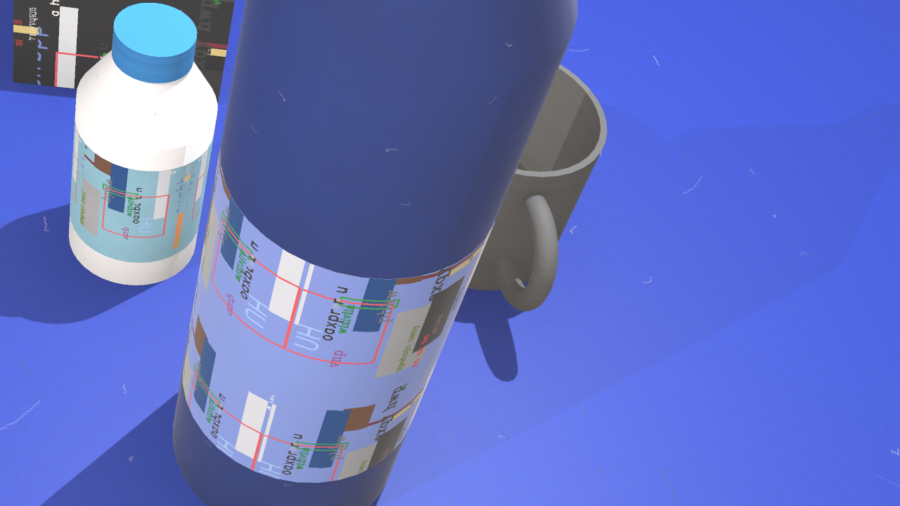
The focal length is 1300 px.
Find the distance between the bottle at 141,150 and the camera. A rough figure will do. Write numbers in words.
Answer: nineteen inches
Say the depth of pixel 52,166. A rough figure will do. Write numbers in words.
Answer: twenty-three inches
Pick the nearer of pixel 873,430 and pixel 486,11.
Answer: pixel 486,11
